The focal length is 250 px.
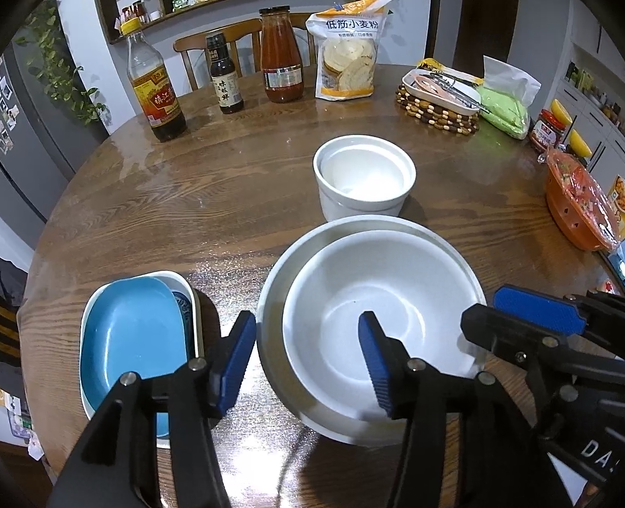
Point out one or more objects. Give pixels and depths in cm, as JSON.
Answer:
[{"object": "white rectangular dish", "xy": [183, 285], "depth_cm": 17.7}, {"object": "blue dish", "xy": [135, 343], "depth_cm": 16.5}, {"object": "wider white bowl", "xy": [271, 309], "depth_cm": 13.5}, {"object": "deep white pot", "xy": [364, 183], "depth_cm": 21.8}]

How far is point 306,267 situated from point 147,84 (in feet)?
1.236

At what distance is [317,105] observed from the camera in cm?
36.3

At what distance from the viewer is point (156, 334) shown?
0.552 ft

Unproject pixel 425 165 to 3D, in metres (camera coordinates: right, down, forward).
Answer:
(0.144, -0.112, 0.275)

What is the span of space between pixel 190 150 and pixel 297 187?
7.85 inches

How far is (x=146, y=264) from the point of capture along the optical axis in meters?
0.220

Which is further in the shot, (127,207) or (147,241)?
(127,207)

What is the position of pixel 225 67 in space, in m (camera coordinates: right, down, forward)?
(-0.141, -0.302, 0.297)

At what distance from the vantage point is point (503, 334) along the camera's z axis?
0.072 meters

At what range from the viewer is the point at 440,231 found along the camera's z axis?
223 millimetres

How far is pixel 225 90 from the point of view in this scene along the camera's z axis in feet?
1.080

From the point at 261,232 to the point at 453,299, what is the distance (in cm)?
17.5

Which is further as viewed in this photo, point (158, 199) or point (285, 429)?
point (158, 199)

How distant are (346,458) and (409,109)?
1.525ft

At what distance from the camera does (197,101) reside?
430 millimetres

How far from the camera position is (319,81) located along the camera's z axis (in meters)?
0.347

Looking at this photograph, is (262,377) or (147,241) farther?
(147,241)
